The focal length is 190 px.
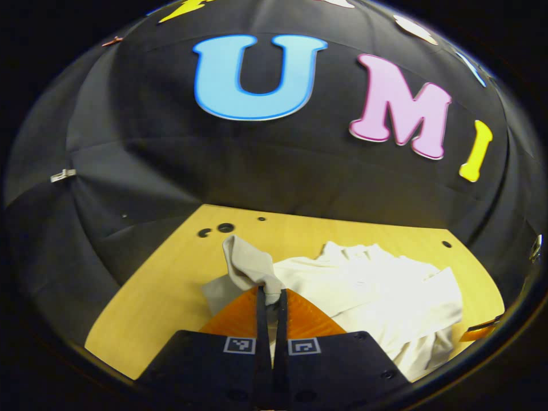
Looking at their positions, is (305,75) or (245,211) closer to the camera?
(305,75)

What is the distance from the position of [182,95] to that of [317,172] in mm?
449

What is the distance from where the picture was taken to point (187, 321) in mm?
225

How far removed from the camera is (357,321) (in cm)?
22.5

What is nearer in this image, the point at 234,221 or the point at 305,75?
the point at 305,75

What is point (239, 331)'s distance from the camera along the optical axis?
0.243ft

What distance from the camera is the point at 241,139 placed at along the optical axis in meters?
0.45

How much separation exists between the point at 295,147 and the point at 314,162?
6.8cm

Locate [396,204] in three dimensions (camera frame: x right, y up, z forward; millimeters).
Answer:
(411, 8, 516)

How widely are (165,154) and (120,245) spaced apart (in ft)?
1.32

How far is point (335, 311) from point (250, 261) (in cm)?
21.7

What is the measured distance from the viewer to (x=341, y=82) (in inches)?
12.91

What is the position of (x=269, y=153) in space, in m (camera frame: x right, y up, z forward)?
(-0.013, 0.157, 0.466)

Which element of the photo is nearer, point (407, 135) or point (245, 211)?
point (407, 135)

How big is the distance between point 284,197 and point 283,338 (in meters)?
0.50

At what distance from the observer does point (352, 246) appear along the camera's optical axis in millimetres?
463

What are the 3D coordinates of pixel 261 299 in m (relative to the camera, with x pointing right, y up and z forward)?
(-0.009, -0.076, 0.114)

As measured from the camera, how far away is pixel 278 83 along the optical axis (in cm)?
34.2

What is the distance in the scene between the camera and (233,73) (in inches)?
12.83

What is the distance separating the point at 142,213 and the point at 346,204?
68.9 centimetres

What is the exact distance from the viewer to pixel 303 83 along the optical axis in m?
0.34
